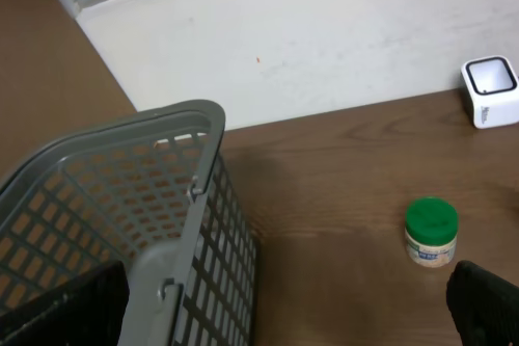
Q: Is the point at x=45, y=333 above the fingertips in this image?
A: No.
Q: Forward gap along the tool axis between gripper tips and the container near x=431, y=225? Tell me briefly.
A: 284mm.
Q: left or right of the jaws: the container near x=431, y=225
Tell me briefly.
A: Hmm, right.
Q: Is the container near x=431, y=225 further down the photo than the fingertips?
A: No.
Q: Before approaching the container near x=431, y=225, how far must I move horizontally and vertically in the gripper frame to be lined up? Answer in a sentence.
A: You'd move 191mm to the right and 198mm down.
